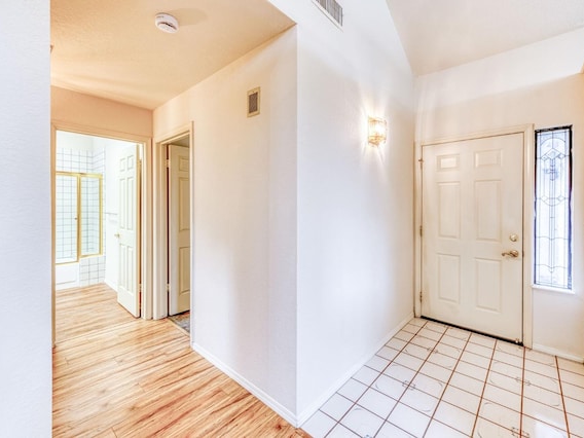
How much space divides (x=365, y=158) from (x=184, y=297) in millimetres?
2666

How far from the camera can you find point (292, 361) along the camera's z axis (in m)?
1.73

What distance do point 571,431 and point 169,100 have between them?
3975mm

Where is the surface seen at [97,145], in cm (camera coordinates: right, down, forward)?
(-341, -129, 500)

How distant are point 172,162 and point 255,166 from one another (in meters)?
1.75

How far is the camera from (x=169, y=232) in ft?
10.7

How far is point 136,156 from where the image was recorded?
3.29 metres

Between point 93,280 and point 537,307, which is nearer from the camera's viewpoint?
point 537,307

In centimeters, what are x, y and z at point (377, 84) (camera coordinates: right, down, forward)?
(77, -121, 253)

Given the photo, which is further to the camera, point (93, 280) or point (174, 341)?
point (93, 280)

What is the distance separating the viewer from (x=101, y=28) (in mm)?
1740

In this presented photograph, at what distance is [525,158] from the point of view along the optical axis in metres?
2.60

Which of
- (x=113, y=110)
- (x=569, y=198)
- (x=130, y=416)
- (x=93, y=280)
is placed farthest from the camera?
(x=93, y=280)

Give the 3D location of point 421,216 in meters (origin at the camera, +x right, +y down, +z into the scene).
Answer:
(1.49, -0.03, 3.24)

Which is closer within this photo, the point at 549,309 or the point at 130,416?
the point at 130,416

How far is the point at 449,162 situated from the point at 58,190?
232 inches

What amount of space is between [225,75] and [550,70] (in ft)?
9.34

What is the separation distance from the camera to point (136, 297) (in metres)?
3.28

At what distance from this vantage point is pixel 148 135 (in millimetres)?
3147

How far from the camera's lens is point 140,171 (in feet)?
10.7

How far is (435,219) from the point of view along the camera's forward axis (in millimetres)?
3142

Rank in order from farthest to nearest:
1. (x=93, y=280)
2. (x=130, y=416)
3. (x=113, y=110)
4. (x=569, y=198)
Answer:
(x=93, y=280), (x=113, y=110), (x=569, y=198), (x=130, y=416)

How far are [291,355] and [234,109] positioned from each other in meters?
1.74
